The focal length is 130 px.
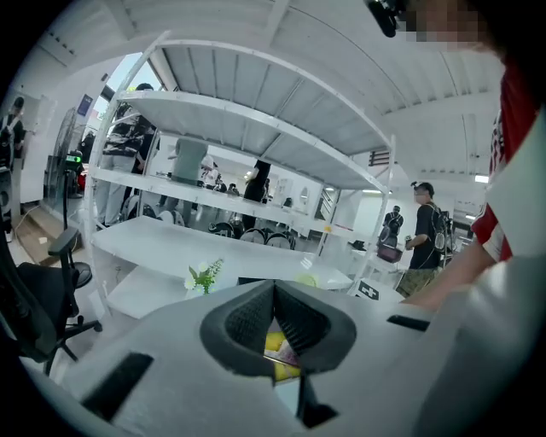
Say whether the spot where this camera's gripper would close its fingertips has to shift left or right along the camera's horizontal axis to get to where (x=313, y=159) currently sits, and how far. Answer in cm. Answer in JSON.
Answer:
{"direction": "right", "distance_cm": 27.3}

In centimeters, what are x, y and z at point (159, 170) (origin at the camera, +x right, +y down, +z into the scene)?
(-437.7, -183.9, 389.7)

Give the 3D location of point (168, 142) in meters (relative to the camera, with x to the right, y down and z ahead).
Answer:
(-3.927, -2.821, 3.666)

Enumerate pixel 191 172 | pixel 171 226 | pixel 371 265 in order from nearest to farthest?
pixel 171 226 → pixel 371 265 → pixel 191 172

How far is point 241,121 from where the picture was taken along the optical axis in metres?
0.570

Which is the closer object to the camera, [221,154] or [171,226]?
[171,226]

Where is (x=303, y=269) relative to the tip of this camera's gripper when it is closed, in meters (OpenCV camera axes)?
(0.241, 0.366, 0.869)

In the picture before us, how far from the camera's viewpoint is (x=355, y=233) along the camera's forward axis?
80.0 centimetres

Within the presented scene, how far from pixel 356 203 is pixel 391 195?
379.2 centimetres

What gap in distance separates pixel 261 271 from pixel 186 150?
167.0 centimetres

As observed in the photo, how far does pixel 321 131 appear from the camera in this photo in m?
1.071

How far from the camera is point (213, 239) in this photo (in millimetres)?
1016

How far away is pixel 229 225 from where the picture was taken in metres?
1.385

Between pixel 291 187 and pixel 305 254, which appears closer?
pixel 305 254

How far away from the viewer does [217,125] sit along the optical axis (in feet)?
2.124

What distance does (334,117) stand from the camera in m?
0.801

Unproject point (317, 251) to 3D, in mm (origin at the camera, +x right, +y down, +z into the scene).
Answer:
(558, 418, 1500)

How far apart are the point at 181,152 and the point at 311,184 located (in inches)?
139.90

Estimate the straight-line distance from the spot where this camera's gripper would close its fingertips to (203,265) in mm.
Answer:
355

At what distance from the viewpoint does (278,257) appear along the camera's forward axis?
1076mm

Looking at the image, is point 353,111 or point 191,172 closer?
point 353,111

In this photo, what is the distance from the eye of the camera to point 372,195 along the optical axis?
159.86 inches

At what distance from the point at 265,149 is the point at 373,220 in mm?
4724

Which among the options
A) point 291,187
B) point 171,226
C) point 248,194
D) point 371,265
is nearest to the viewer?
point 171,226

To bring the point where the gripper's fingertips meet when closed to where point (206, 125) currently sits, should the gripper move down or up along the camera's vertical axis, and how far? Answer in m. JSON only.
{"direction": "up", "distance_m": 0.649}

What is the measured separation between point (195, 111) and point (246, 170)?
5.343 metres

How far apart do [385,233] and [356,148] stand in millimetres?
1377
